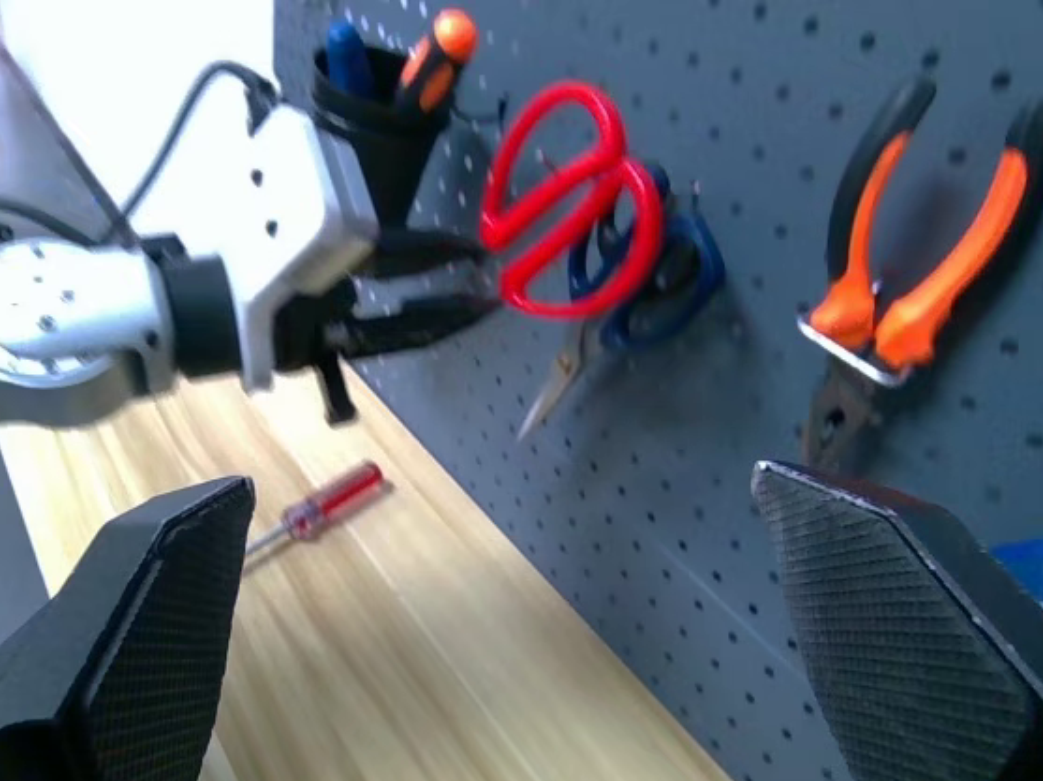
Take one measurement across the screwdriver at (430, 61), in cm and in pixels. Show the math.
True size ≈ 2.4 cm
Edge pixels: (414, 52), (456, 76)
Size in the image = √((456 − 414)² + (76 − 52)²) = 48 px
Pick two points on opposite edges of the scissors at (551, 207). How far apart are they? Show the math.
True size ≈ 7.9 cm
Edge pixels: (479, 232), (649, 174)
Size in the image = √((649 − 479)² + (232 − 174)²) = 180 px
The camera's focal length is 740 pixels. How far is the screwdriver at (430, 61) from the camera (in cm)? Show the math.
Distance from the camera = focal length × true size ÷ size in the image = 740 × 2.4 ÷ 48 = 37.0 cm
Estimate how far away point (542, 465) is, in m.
0.50
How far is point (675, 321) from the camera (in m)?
0.33
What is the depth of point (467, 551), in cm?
53.5
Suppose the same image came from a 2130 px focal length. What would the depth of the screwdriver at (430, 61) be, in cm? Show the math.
Distance from the camera = focal length × true size ÷ size in the image = 2130 × 2.4 ÷ 48 = 106.5 cm
